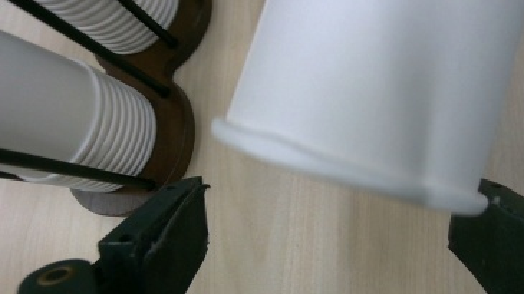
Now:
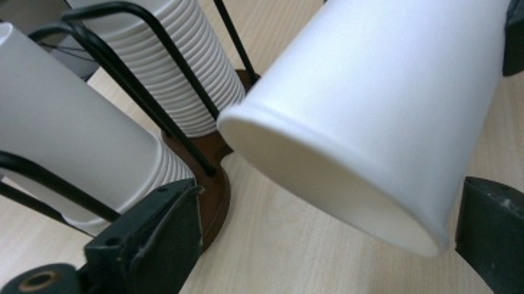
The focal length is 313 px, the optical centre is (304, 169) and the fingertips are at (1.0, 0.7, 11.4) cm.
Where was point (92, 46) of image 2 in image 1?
out of view
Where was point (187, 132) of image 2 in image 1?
[120, 50]
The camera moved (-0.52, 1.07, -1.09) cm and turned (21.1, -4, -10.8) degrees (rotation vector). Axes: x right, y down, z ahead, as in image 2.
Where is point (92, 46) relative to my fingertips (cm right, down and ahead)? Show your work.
In image 1: out of view, so can't triangulate
Depth: about 15.3 cm
Right of the camera: about -10.5 cm
Down from the camera: about -6.1 cm
Offset = (right, down, depth) - fingertips = (-10.5, -6.1, 15.3) - (1.0, 0.7, 11.4) = (-11.5, -6.8, 3.9) cm
Between the fingers? no
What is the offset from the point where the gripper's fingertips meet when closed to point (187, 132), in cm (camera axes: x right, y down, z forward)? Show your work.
In image 1: (120, 50)
Lens distortion: small, but the point shifts too little to triangulate reliably
Depth: about 25.7 cm
Right of the camera = (x - centre x) * depth / focal length = (187 - 304) * 25.7 / 313 = -9.6 cm
Down from the camera = (y - centre y) * depth / focal length = (132 - 169) * 25.7 / 313 = -3.0 cm
Offset = (right, down, depth) - fingertips = (-9.6, -3.0, 25.7) - (1.0, 0.7, 11.4) = (-10.6, -3.7, 14.3) cm
Between the fingers? no
